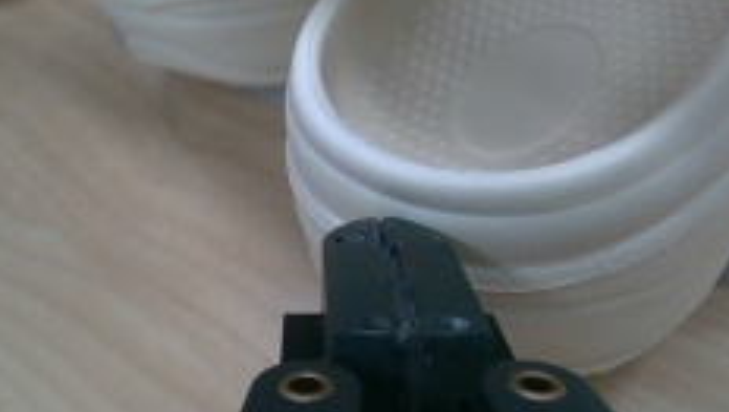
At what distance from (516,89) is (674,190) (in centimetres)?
5.0

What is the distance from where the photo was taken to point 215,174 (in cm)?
20.1

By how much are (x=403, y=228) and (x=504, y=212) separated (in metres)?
0.015

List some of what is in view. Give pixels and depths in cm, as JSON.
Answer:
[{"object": "cream clog", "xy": [542, 102], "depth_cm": 13.6}]

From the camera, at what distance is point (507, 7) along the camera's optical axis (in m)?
0.155

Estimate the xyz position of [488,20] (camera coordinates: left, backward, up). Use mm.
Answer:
(-27, -154, 41)

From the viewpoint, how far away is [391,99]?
0.468 feet

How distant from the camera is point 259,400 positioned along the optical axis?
0.223 ft

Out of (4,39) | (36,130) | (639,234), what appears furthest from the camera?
(4,39)

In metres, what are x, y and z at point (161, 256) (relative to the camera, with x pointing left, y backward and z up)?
(0.056, -0.186, -0.014)

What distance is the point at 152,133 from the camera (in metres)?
0.217

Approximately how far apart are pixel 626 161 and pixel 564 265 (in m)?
0.017

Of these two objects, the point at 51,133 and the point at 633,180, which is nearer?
the point at 633,180

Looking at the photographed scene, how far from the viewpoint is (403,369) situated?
3.03 inches

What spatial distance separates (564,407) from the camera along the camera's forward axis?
69 millimetres

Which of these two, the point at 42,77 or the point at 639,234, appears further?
the point at 42,77

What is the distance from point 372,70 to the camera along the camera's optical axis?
0.144m

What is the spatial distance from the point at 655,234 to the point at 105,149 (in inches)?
6.58
